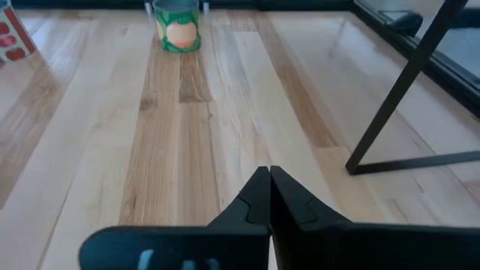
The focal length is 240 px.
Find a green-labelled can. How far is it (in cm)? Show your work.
Position in the image: (177, 12)
Edges: (156, 27), (198, 24)
Size in the image = sqrt((198 - 156)^2 + (27 - 24)^2) = 42 px
Actual size ≈ 6.0 cm
Depth = focal length * actual size / size in the image = 240 * 6.0 / 42 = 34.3 cm
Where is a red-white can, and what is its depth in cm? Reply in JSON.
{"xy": [17, 47], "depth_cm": 31.6}
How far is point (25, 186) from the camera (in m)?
0.199
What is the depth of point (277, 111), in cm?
28.2
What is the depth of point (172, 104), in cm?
28.0
